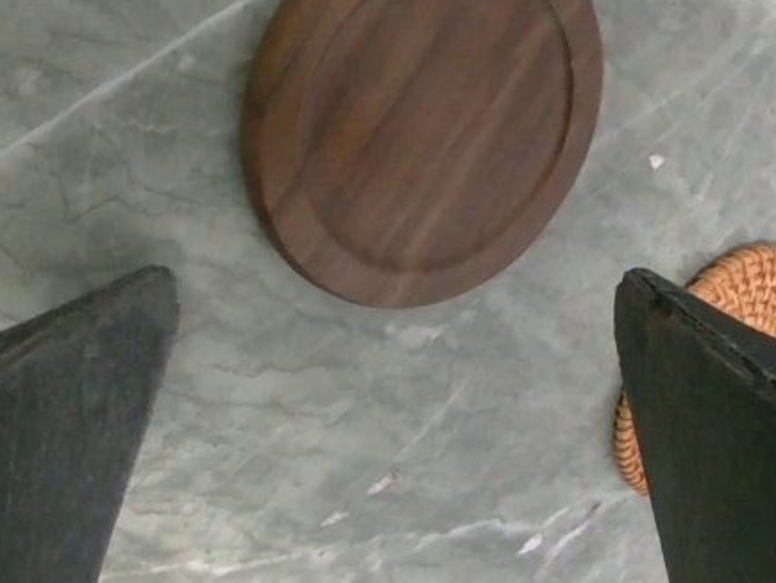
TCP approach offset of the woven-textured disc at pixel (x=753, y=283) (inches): 2.4
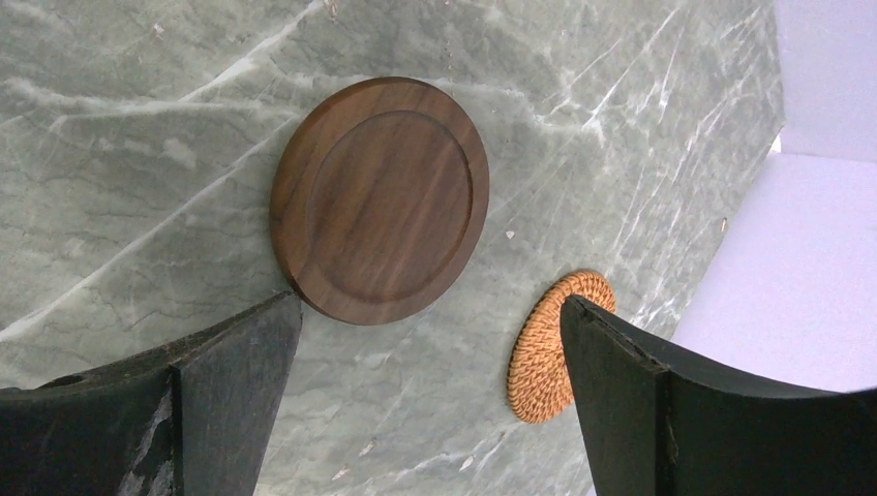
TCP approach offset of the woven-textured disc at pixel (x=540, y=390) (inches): 1.0
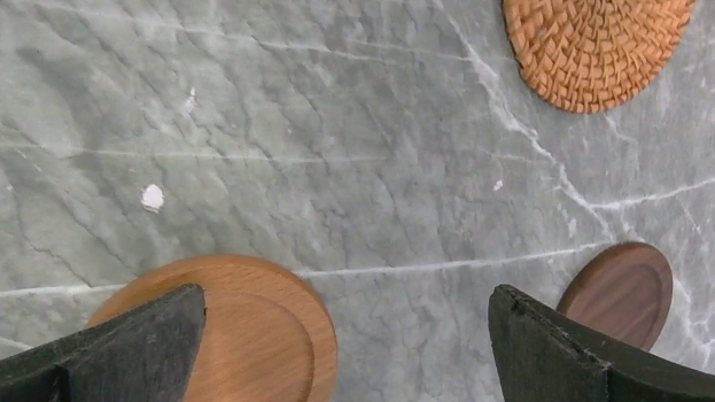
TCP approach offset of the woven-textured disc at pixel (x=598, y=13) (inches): 4.2
